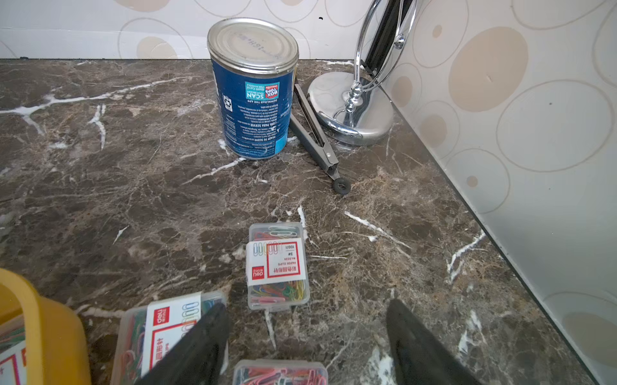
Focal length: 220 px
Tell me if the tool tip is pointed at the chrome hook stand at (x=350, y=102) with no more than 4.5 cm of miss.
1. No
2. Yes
1.
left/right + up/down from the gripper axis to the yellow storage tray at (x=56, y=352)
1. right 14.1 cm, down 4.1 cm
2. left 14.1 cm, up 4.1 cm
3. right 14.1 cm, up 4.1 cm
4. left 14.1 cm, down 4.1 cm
4.
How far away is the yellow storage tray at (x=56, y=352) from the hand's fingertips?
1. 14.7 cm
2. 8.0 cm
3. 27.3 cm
1.
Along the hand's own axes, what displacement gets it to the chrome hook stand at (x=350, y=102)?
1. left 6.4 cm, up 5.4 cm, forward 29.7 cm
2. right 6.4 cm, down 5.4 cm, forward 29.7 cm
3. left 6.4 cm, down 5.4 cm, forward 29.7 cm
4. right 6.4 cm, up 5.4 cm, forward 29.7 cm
4.
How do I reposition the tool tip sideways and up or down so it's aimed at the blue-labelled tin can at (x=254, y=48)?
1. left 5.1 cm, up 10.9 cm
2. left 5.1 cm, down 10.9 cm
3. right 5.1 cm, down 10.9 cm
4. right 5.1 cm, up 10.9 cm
1.
